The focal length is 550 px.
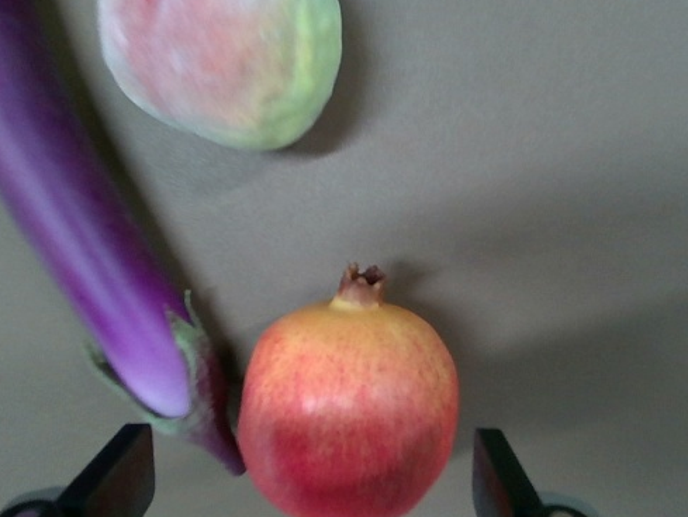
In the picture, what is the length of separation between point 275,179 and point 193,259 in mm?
50

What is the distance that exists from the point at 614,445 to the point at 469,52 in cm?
16.5

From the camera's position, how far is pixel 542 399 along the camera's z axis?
219mm

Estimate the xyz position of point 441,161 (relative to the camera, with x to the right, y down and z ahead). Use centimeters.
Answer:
(3.8, -3.8, 21.1)

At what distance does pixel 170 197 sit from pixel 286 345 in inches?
3.87

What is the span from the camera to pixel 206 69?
154 mm

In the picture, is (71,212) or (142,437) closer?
(142,437)

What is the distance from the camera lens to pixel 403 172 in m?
0.214

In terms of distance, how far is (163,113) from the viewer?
0.558ft

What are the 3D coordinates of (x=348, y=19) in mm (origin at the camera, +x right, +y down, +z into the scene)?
(2, -93, 208)

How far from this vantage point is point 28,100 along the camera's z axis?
201mm

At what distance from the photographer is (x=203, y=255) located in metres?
0.233

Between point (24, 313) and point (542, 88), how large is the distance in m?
0.245

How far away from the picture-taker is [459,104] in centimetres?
20.6

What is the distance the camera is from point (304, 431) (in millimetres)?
160

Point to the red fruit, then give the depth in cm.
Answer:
(349, 413), 15.9 cm

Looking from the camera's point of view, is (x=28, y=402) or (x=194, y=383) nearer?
(x=194, y=383)

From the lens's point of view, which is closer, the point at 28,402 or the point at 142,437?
the point at 142,437
